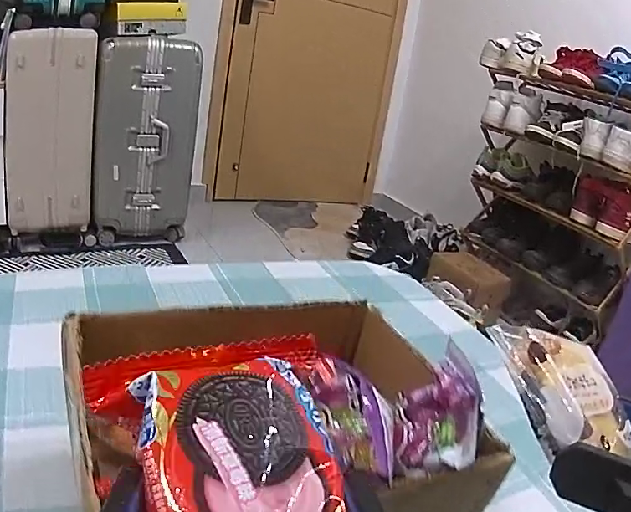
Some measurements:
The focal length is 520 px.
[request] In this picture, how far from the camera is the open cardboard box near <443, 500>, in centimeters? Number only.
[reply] 29
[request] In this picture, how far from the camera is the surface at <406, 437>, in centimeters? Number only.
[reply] 30
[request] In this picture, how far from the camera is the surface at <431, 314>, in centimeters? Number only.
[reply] 84
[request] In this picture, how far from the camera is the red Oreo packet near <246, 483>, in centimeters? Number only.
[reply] 10
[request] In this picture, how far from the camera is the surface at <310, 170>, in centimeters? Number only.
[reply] 340
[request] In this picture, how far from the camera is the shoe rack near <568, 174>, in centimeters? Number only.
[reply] 217
